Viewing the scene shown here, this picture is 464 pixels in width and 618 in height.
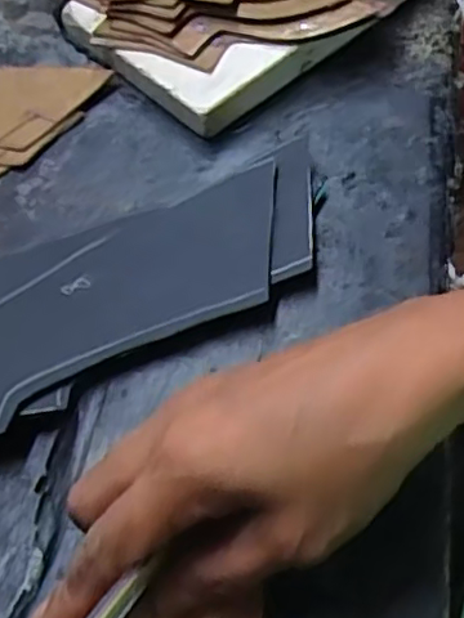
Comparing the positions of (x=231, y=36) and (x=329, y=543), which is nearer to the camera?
(x=329, y=543)

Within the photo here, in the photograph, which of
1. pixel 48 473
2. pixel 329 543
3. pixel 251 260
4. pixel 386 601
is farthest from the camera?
pixel 251 260

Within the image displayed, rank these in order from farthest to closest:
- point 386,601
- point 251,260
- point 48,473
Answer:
point 251,260 → point 48,473 → point 386,601

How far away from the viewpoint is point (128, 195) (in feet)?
1.230

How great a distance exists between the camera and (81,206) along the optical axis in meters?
0.374

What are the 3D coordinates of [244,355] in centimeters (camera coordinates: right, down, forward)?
(0.5, 2.0, 31.9)

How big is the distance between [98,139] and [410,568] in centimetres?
26.3

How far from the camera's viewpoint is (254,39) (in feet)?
1.287

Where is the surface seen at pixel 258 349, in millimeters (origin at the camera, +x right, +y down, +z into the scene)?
(11, 17, 320)

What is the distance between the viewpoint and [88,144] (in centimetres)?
40.1

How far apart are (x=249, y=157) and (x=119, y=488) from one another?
193 mm

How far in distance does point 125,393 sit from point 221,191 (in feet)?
0.357

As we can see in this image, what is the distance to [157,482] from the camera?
0.223 metres

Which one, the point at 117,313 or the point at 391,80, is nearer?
the point at 117,313

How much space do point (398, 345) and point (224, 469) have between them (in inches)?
2.52

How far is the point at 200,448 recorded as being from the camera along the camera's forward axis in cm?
21.9

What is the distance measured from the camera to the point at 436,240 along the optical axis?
339mm

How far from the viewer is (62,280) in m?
0.337

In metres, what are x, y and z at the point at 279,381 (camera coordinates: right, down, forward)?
(0.014, 0.022, 0.230)

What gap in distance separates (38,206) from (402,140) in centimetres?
18.7

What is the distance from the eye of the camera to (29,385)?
0.306 m

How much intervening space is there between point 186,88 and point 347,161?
0.090 m

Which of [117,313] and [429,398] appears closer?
[429,398]
